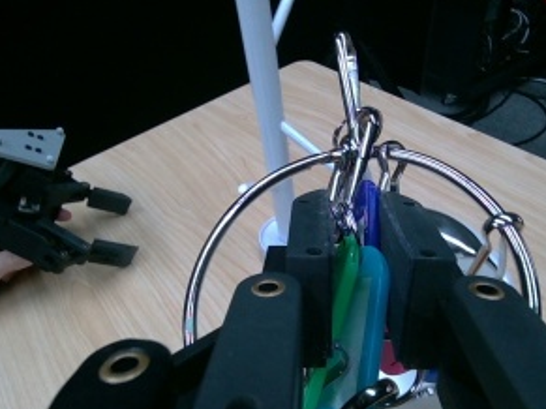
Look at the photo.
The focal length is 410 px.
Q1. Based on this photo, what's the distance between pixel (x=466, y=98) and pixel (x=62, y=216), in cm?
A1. around 152 cm

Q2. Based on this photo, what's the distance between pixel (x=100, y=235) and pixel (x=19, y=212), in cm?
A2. around 10 cm

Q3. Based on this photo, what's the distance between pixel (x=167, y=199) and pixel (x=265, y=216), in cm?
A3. around 12 cm

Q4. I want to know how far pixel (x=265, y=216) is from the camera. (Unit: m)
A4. around 0.43 m

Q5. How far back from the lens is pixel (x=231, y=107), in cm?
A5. around 60 cm

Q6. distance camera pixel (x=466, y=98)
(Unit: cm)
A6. around 153 cm

